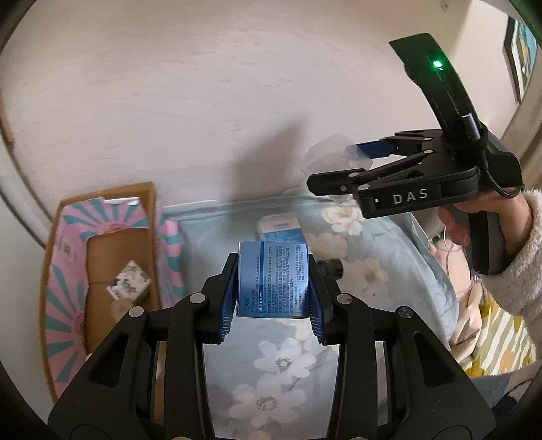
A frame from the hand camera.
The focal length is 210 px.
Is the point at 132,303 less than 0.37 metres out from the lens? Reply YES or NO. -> YES
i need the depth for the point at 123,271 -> Roughly 25.4 centimetres from the viewpoint.
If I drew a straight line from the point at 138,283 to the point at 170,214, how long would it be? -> 12.6 centimetres
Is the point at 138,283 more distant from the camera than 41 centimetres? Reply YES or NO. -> NO
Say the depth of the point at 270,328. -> Roughly 27.8 centimetres from the viewpoint.
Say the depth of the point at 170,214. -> Its depth is about 31.9 centimetres.
